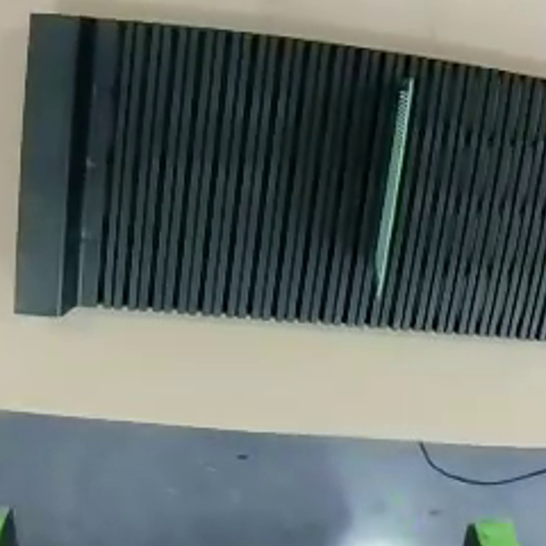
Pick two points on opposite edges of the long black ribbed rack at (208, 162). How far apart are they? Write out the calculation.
True size ≈ 17.6 cm
Edges: (370, 326), (388, 54)
Size in the image = √((388 − 370)² + (326 − 54)²) = 273 px
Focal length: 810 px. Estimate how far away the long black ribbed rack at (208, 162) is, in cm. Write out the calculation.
Distance from the camera = focal length × true size ÷ size in the image = 810 × 17.6 ÷ 273 = 52.2 cm
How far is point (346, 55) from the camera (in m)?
0.474
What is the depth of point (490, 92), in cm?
48.5
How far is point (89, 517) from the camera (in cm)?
160.3
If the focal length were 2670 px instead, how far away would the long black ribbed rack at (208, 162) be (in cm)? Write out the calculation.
Distance from the camera = focal length × true size ÷ size in the image = 2670 × 17.6 ÷ 273 = 172.1 cm
